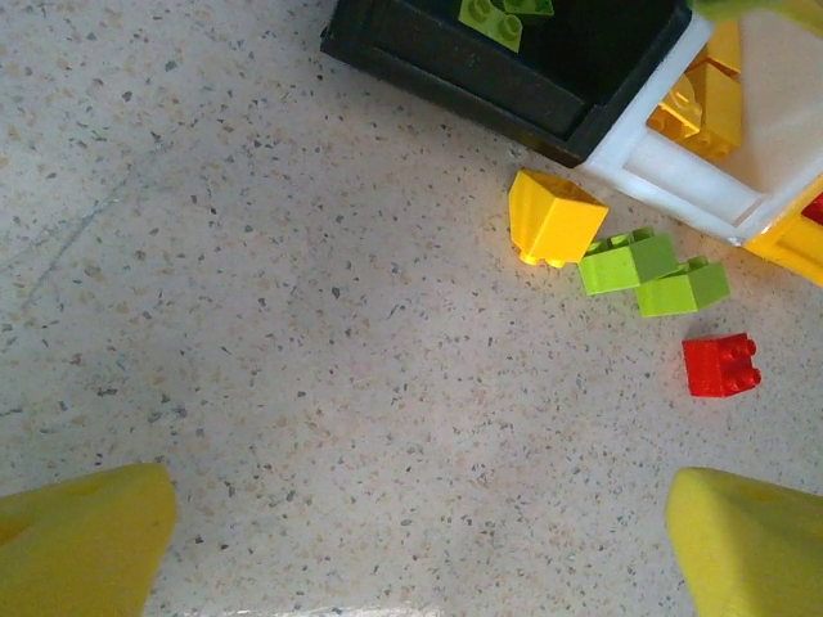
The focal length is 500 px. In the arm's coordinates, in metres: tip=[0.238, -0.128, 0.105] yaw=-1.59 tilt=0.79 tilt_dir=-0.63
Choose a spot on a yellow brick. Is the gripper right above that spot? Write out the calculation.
Yellow brick: pixel (553, 216)
Going straight down, the gripper lands at: (284, 441)
Gap right in the picture ≈ 0.103 m
Gap up in the picture ≈ 0.091 m
Picture right, in the arm's axes = (cos(yaw), sin(yaw)) = (cos(-1.59), sin(-1.59)) = (-0.019, -1.000)
Picture up, in the arm's axes = (-sin(yaw), cos(yaw)) = (1.000, -0.019)
Move = gap right × picture right + gap up × picture up = 0.103 × (-0.019, -1.000) + 0.091 × (1.000, -0.019) = (0.089, -0.105) m
Target = tip + move = (0.238, -0.128) + (0.089, -0.105) = (0.327, -0.233) m
Length of the move = √(0.089² + (-0.105)²) = 0.138 m
Lined up (within 0.02 m)? 0.138 ≥ 0.02, so no
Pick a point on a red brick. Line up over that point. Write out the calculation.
Red brick: pixel (720, 366)
Going straight down, the gripper lands at: (284, 441)
Gap right in the picture ≈ 0.226 m
Gap up in the picture ≈ 0.029 m
Picture right, in the arm's axes = (cos(yaw), sin(yaw)) = (cos(-1.59), sin(-1.59)) = (-0.019, -1.000)
Picture up, in the arm's axes = (-sin(yaw), cos(yaw)) = (1.000, -0.019)
Move = gap right × picture right + gap up × picture up = 0.226 × (-0.019, -1.000) + 0.029 × (1.000, -0.019) = (0.025, -0.227) m
Target = tip + move = (0.238, -0.128) + (0.025, -0.227) = (0.263, -0.355) m
Length of the move = √(0.025² + (-0.227)²) = 0.228 m
Already lined up (within 0.02 m)? 0.228 ≥ 0.02, so no
